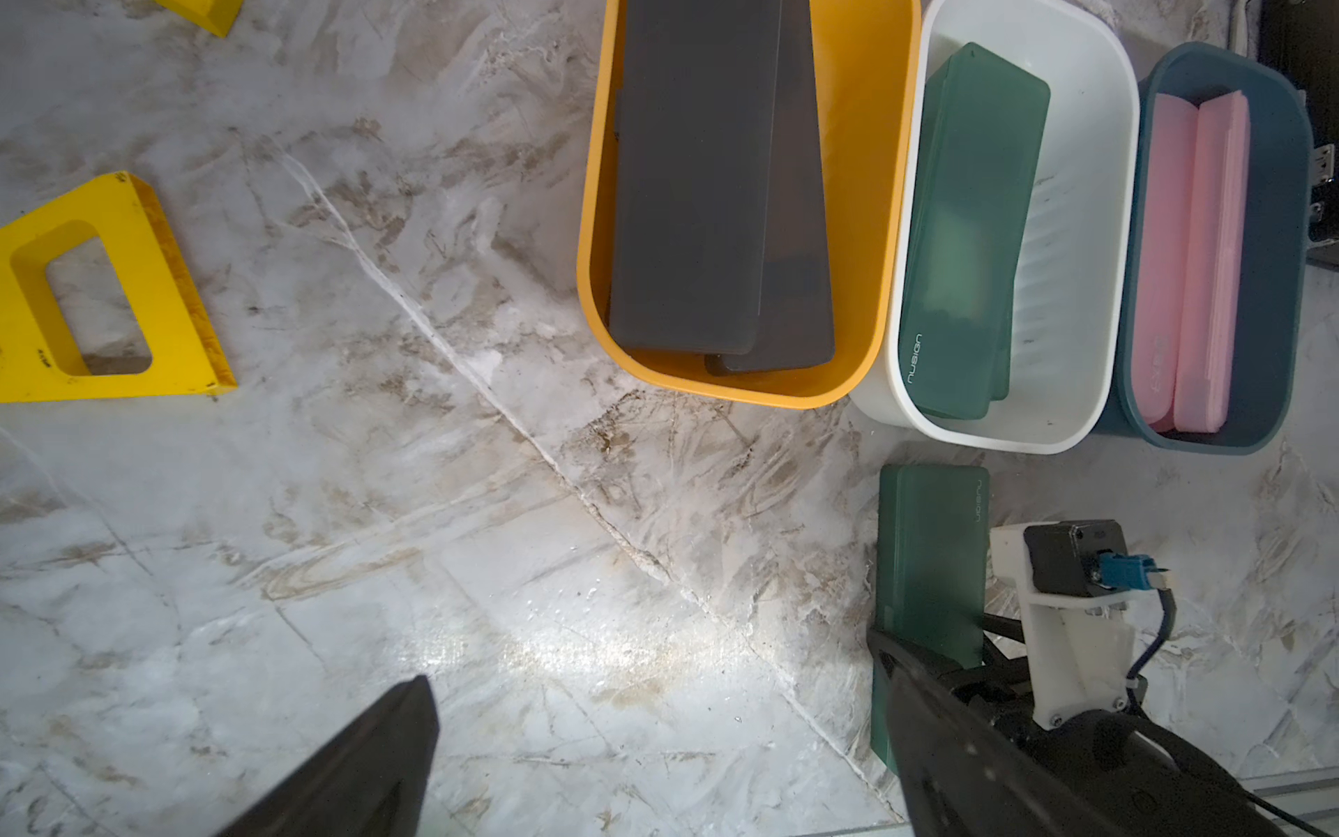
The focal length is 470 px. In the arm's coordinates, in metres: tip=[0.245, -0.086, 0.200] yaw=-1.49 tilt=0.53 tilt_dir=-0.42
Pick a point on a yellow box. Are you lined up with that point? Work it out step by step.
Yellow box: pixel (114, 210)
Spot straight below the gripper: (575, 524)
Gap right in the image ≈ -0.203 m
Gap up in the image ≈ 0.145 m
Image right, in the arm's axes = (cos(yaw), sin(yaw)) = (cos(-1.49), sin(-1.49)) = (0.081, -0.997)
Image up, in the arm's axes = (-sin(yaw), cos(yaw)) = (0.997, 0.081)
Move = gap right × image right + gap up × image up = -0.203 × (0.081, -0.997) + 0.145 × (0.997, 0.081) = (0.128, 0.214) m
Target = tip + move = (0.245, -0.086) + (0.128, 0.214) = (0.373, 0.128) m
Distance to move = √(0.128² + 0.214²) = 0.249 m
Lined up (within 0.02 m)? 0.249 ≥ 0.02, so no
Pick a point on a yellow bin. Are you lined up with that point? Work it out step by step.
Yellow bin: pixel (867, 33)
Spot straight below the gripper: (575, 524)
Gap right in the image ≈ 0.164 m
Gap up in the image ≈ 0.268 m
Image right, in the arm's axes = (cos(yaw), sin(yaw)) = (cos(-1.49), sin(-1.49)) = (0.081, -0.997)
Image up, in the arm's axes = (-sin(yaw), cos(yaw)) = (0.997, 0.081)
Move = gap right × image right + gap up × image up = 0.164 × (0.081, -0.997) + 0.268 × (0.997, 0.081) = (0.280, -0.142) m
Target = tip + move = (0.245, -0.086) + (0.280, -0.142) = (0.525, -0.228) m
Distance to move = √(0.280² + (-0.142)²) = 0.314 m
Lined up (within 0.02 m)? 0.314 ≥ 0.02, so no
